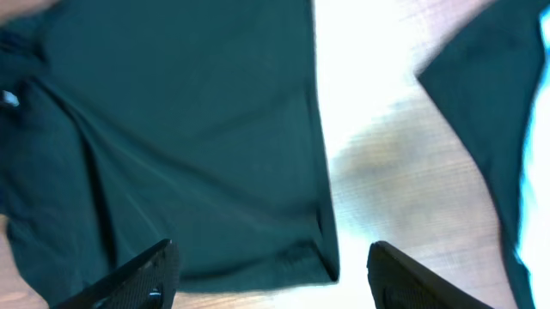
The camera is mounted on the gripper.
Find the depth of the spot at (x=204, y=189). (in centimetres) No need to be exact. Say it as you would aloud.
thirty-five centimetres

depth of the spot at (x=296, y=52)
(in centimetres) No need to be exact. Say it as you would aloud.
thirty centimetres

What's the depth to the spot at (x=424, y=287)? (in centimetres) No need to be exact. Say it as you would aloud.
six centimetres

please estimate depth for the spot at (x=339, y=192)
(in centimetres) No need to be exact. Say it as you would aloud.
thirty-one centimetres

Tell me the distance from the viewpoint to the spot at (x=392, y=15). (in centimetres) No need to be exact. Say it as you would aloud.
twenty-eight centimetres

Between the spot at (x=339, y=192) and the spot at (x=296, y=52), how far is it? (in centimetres) No need to be exact. Say it as you would aloud.
sixteen centimetres

Does the spot at (x=167, y=43) sit beyond the 60 centimetres mark from the camera? Return a boolean.
false

